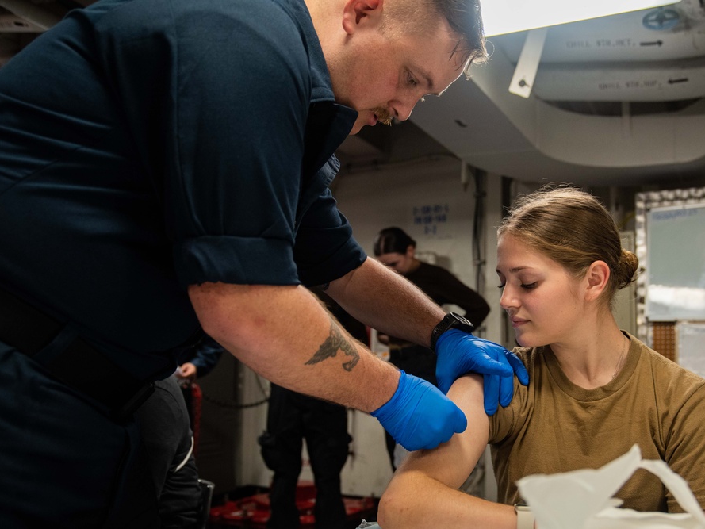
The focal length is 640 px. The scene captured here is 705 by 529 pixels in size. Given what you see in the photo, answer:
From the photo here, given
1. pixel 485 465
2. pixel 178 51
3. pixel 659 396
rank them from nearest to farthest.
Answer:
pixel 178 51 < pixel 659 396 < pixel 485 465

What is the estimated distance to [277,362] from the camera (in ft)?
2.56

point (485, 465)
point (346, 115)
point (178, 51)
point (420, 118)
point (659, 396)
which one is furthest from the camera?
point (485, 465)

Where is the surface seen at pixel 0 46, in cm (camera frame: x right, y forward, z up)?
(-173, 313, 107)

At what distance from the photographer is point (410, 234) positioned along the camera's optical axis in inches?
202

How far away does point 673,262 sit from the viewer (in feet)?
13.0

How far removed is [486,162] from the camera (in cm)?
438

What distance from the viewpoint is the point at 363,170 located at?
5.39 meters

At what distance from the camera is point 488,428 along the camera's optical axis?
1.32m

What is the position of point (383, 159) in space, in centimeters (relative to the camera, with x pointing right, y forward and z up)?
(26, 533, 88)

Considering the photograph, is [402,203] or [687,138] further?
[402,203]

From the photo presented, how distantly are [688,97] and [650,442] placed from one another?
322 centimetres

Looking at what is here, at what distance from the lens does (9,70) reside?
82cm

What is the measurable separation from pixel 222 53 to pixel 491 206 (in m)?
4.27

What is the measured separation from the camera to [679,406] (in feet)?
4.13

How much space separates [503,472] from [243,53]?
3.42 ft

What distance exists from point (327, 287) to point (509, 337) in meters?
3.51

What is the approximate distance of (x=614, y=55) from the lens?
3496 mm

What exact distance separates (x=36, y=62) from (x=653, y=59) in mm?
3584

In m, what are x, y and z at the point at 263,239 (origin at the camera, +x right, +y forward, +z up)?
(-0.10, 0.73, 0.03)

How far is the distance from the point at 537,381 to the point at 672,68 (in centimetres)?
291

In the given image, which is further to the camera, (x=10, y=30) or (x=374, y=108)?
(x=10, y=30)

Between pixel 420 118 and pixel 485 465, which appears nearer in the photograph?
pixel 420 118
